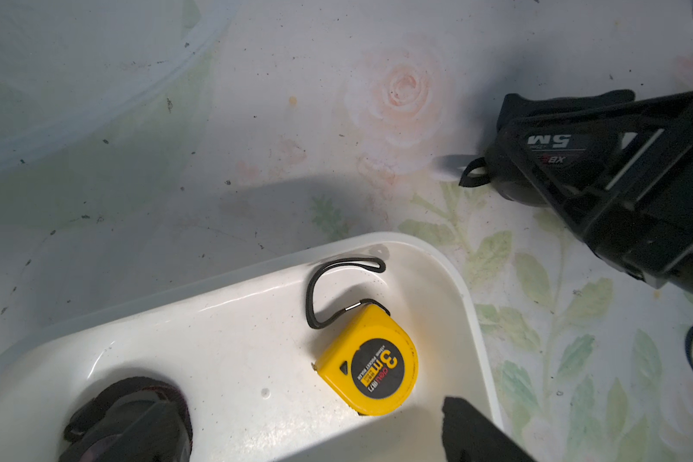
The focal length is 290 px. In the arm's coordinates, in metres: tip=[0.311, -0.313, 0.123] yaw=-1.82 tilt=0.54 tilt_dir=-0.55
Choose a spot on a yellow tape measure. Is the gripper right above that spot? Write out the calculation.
Yellow tape measure: pixel (368, 364)
Where the gripper would land: (281, 325)
Error right in the picture ≈ 0.052 m
Error up in the picture ≈ -0.020 m
Picture right, in the arm's axes = (cos(yaw), sin(yaw)) = (cos(-1.82), sin(-1.82)) = (-0.247, -0.969)
Picture up, in the arm's axes = (-sin(yaw), cos(yaw)) = (0.969, -0.247)
Move = error right × picture right + error up × picture up = 0.052 × (-0.247, -0.969) + (-0.020) × (0.969, -0.247) = (-0.032, -0.045) m
Goal = tip + move = (0.311, -0.313) + (-0.032, -0.045) = (0.279, -0.358) m
Length of the move = √((-0.032)² + (-0.045)²) = 0.055 m
Lined up (within 0.02 m)? 0.055 ≥ 0.02, so no
